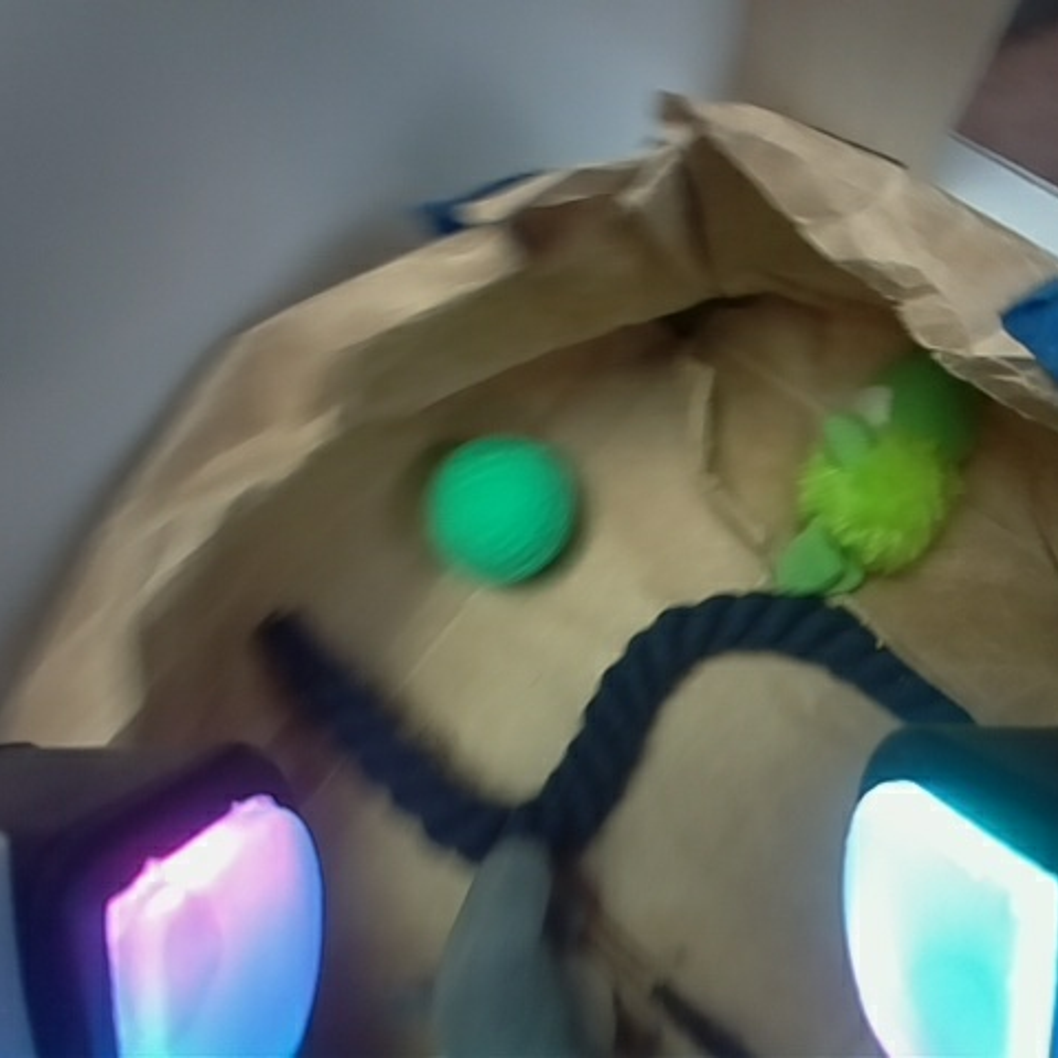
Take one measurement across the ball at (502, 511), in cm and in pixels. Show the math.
True span ≈ 4.0 cm
Edges: (502, 437), (502, 585)
Span in pixels = 585 - 437 = 148 px
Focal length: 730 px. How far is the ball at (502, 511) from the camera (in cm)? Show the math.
Depth = focal length · true span / span in pixels = 730 · 4.0 / 148 = 19.7 cm
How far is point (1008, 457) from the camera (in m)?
0.20
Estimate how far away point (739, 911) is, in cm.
18.6
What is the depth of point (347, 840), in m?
0.20
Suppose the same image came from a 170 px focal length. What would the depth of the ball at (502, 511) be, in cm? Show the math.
Depth = focal length · true span / span in pixels = 170 · 4.0 / 148 = 4.6 cm
